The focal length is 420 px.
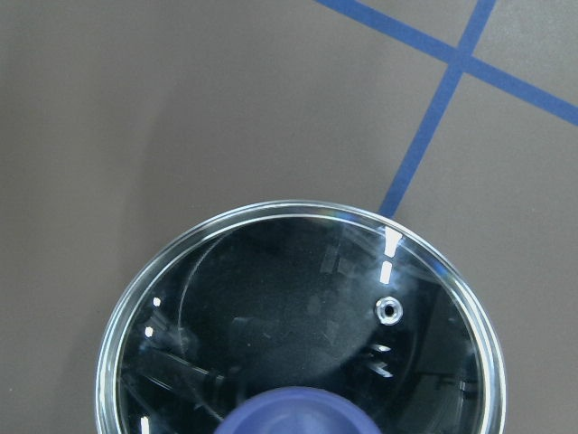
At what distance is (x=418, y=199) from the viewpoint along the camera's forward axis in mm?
258

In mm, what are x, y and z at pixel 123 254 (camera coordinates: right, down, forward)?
(-104, 22, 263)

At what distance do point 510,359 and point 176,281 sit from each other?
0.215 metres

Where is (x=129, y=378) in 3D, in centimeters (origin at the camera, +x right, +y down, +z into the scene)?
(-8.2, 8.2, 21.6)

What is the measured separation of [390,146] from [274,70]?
0.083 meters

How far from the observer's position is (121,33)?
24.8 cm

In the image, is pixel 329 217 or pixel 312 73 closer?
pixel 329 217

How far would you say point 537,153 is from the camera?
25.4cm

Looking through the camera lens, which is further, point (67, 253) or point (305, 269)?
point (67, 253)

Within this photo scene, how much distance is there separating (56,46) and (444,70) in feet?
0.761

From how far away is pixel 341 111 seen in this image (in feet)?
0.827

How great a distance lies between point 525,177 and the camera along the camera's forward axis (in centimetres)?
25.6

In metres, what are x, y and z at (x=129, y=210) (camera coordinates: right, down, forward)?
(-0.099, -0.005, 0.260)

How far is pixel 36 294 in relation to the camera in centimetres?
26.6

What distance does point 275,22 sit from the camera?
247mm

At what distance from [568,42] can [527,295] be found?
15.4 cm

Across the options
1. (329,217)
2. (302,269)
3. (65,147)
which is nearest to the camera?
(329,217)

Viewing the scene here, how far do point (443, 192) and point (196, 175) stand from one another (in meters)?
0.152

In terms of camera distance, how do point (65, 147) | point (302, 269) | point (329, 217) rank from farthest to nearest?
point (65, 147), point (302, 269), point (329, 217)

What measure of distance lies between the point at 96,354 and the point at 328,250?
167 millimetres

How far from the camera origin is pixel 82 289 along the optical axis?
0.873ft

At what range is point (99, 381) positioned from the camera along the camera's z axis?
0.672 ft

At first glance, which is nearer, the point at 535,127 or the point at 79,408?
the point at 535,127
